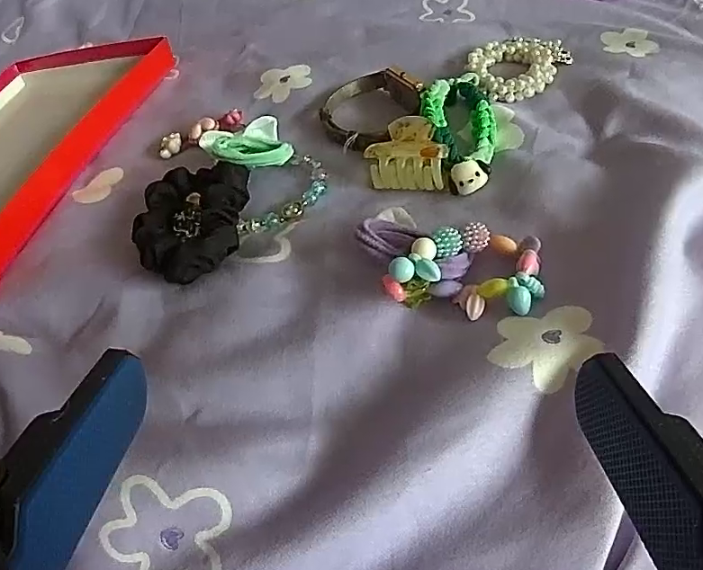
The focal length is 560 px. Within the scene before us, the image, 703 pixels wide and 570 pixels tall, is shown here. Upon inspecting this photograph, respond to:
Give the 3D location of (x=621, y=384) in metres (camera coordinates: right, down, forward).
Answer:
(0.051, 0.021, 0.096)

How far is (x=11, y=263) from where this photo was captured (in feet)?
0.937

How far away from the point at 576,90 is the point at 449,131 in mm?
95

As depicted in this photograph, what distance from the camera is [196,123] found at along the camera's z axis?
0.350m

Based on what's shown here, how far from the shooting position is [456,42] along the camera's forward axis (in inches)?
13.86

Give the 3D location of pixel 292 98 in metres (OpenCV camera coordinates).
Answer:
(-0.039, -0.120, 0.342)

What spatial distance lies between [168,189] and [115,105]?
0.138 metres

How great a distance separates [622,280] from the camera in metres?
0.195

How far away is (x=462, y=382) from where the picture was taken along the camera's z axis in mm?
182

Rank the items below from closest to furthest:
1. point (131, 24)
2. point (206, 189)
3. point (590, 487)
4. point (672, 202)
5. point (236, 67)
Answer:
1. point (590, 487)
2. point (672, 202)
3. point (206, 189)
4. point (236, 67)
5. point (131, 24)

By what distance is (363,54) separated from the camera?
36.1 centimetres

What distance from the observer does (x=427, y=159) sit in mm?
257

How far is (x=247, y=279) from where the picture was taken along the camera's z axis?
0.241 m

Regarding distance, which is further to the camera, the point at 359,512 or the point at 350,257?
the point at 350,257

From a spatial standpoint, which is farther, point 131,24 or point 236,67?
point 131,24

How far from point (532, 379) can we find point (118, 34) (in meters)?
0.514

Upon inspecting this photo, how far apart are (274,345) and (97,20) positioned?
49.2 cm

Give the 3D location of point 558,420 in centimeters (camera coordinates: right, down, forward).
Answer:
(6.7, 4.6, 17.0)

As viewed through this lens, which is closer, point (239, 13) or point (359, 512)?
point (359, 512)

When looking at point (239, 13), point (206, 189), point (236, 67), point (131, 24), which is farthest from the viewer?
point (131, 24)

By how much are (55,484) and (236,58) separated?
0.388 metres

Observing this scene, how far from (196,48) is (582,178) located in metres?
0.337

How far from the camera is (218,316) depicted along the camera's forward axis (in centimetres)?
22.7
